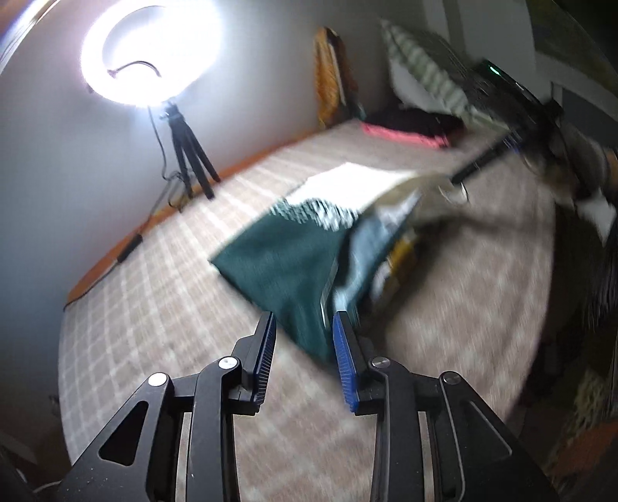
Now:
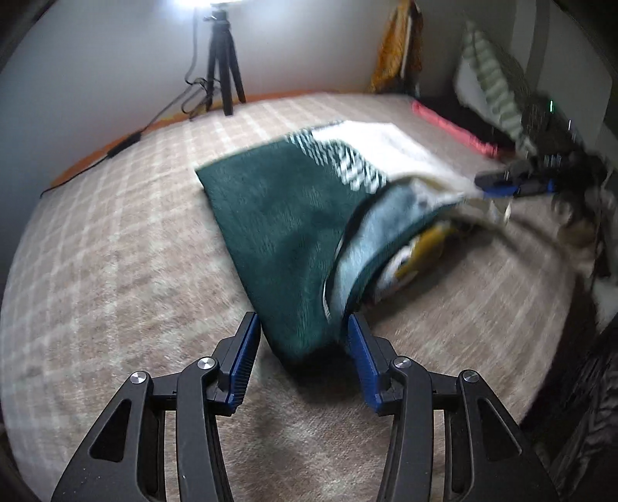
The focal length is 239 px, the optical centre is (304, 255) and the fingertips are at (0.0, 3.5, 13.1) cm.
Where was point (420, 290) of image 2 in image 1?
[408, 293]
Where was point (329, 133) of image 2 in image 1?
[300, 194]
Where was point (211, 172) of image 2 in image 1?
[222, 258]
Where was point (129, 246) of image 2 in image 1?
[178, 335]
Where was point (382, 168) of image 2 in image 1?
[350, 206]
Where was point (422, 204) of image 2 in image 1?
[388, 224]
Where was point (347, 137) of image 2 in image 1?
[315, 192]
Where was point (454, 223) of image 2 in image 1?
[417, 230]
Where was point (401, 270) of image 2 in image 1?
[386, 283]
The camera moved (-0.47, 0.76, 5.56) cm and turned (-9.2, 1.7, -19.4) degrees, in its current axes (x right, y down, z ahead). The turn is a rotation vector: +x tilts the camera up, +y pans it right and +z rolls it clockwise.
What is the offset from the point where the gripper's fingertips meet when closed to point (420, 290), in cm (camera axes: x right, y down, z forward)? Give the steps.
Same point in image 1: (408, 293)
Lens distortion: too large to triangulate
Depth by eye ≈ 15.1 cm
Right of the camera ≈ 8.1 cm
Down from the camera ≈ 2.4 cm
From the fingertips = (right, down, depth) - fingertips = (8.1, 2.4, 15.1) - (0.0, 3.5, 13.1) = (8.1, -1.1, 2.0) cm
Would closing now pinch that exact spot? no
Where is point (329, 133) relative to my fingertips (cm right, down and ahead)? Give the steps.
Same point in image 1: (300, 194)
Lens distortion: too large to triangulate
Depth by eye ≈ 20.9 cm
Right of the camera ≈ 2.4 cm
Down from the camera ≈ -11.8 cm
From the fingertips = (right, down, depth) - fingertips = (2.4, -11.8, 20.9) - (0.0, 3.5, 13.1) = (2.4, -15.3, 7.8) cm
Would closing now pinch that exact spot? no
